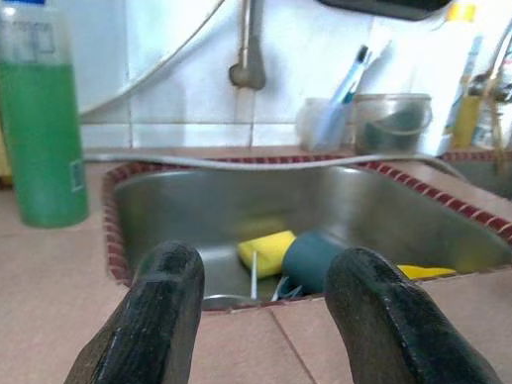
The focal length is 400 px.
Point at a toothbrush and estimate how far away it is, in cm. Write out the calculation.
Position in the image: (329, 129)
Opposite edges: (319, 149), (380, 28)
Apparent size = √((380 - 319)² + (149 - 28)²) = 136 px
Actual size ≈ 22.0 cm
Distance = focal length · actual size / apparent size = 400 · 22.0 / 136 = 64.7 cm
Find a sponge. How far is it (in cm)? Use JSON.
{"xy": [271, 246], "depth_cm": 59.9}
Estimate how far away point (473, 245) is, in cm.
45.6
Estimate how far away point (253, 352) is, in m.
0.228
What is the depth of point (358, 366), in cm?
8.8
